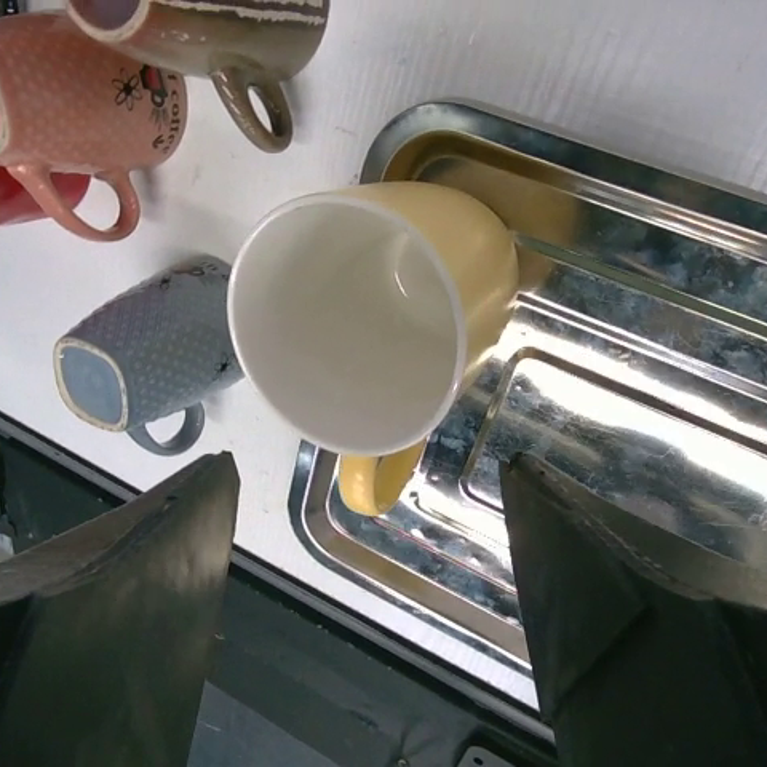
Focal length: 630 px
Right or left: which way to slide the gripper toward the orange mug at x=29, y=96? left
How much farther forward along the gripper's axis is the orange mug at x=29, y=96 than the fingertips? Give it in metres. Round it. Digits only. 0.15
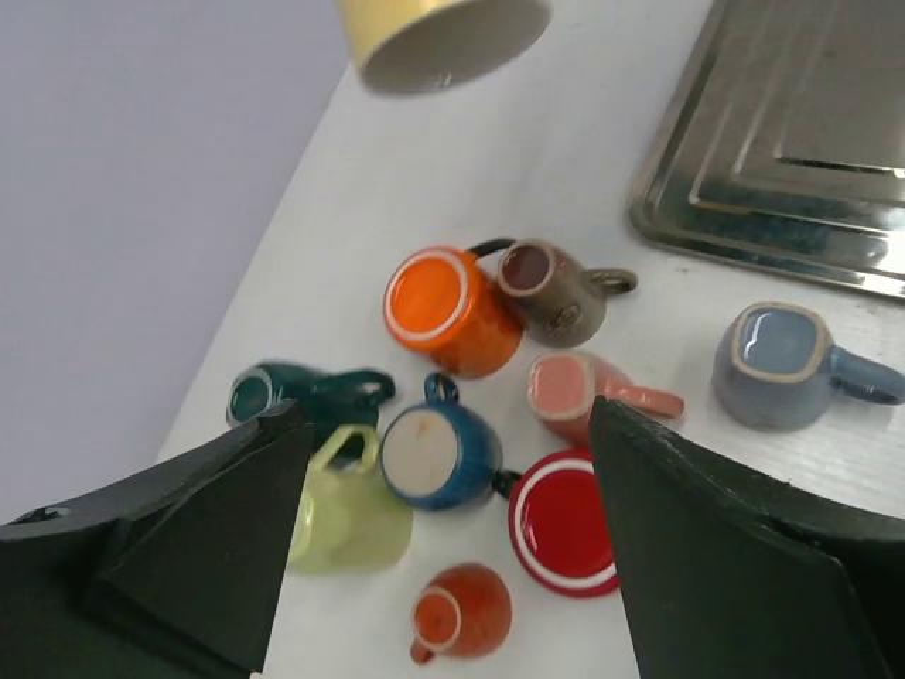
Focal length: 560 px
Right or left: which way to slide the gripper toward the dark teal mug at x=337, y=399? left
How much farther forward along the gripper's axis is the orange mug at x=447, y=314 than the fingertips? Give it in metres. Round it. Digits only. 0.19
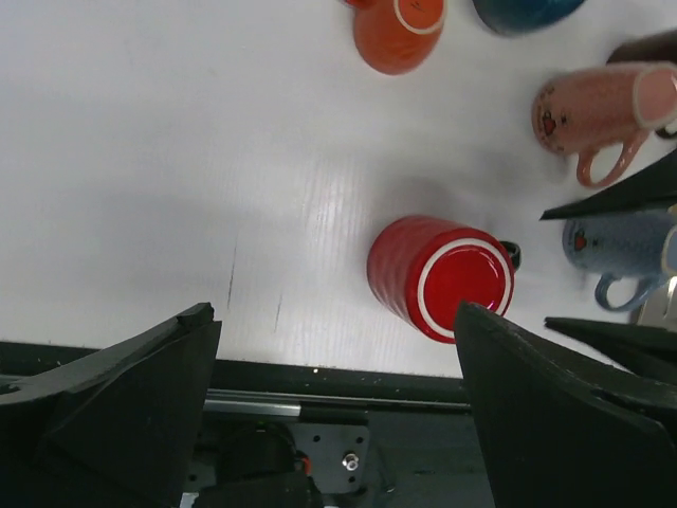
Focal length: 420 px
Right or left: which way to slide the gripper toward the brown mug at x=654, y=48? right
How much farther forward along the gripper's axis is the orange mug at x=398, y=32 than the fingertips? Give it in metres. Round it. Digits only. 0.21
